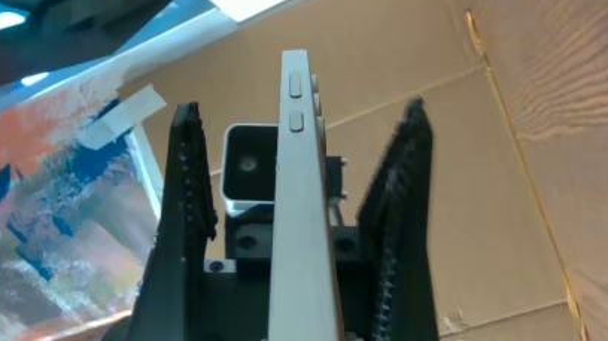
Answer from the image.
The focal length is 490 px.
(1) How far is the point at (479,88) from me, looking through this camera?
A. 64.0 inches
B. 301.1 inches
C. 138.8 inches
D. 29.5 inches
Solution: D
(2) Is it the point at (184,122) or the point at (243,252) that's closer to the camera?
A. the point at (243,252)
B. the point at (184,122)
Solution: B
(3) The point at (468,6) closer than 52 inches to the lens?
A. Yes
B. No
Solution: A
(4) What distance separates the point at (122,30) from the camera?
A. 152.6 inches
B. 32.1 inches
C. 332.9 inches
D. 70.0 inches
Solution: B
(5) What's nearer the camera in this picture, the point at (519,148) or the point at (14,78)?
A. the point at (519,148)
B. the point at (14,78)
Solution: A
